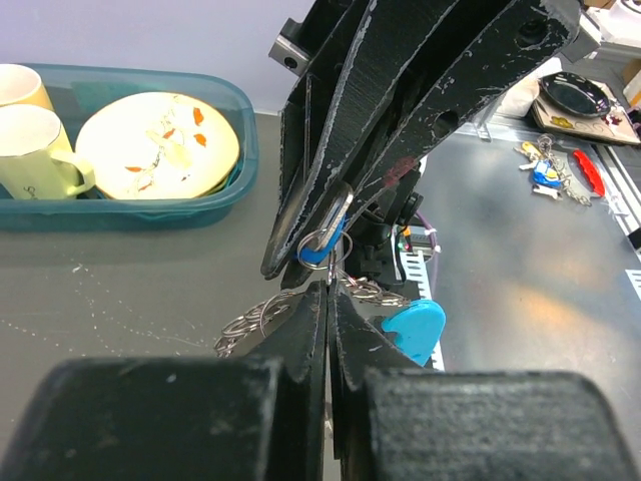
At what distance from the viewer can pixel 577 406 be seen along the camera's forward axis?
1.23 inches

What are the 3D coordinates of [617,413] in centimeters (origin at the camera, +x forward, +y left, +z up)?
(47.2, -35.6, -21.0)

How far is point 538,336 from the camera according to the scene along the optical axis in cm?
51.7

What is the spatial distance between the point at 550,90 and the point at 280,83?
0.543 metres

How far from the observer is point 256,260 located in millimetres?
509

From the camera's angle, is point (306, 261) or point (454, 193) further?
point (454, 193)

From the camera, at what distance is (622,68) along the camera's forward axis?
3.465 ft

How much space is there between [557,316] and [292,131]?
1.724ft

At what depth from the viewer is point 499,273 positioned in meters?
0.566

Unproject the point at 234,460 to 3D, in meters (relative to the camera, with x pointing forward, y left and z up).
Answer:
(0.029, 0.007, -0.017)

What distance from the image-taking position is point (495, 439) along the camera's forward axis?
3.0 centimetres

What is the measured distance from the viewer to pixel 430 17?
0.345ft

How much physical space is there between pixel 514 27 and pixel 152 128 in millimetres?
543

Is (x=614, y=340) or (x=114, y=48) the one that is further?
(x=114, y=48)

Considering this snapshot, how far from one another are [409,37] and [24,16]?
74.4 cm

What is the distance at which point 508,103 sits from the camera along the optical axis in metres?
0.776

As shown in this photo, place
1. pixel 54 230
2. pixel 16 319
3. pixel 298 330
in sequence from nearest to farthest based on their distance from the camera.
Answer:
pixel 298 330, pixel 16 319, pixel 54 230
